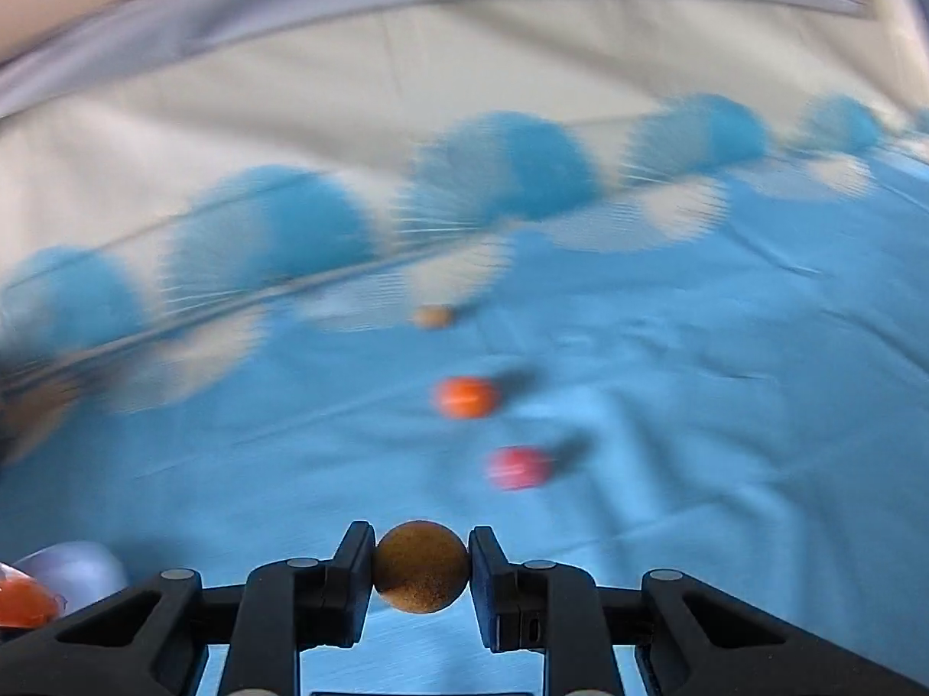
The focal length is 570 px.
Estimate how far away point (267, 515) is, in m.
0.43
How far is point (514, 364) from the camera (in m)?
0.50
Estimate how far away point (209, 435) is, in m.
0.54
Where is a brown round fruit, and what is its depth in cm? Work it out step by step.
Position in the image: (421, 566)
Opposite edges: (422, 520), (422, 614)
Apparent size = 614 - 520 = 94 px
Real size: about 2.2 cm
Distance = focal length * real size / apparent size = 570 * 2.2 / 94 = 13.3 cm
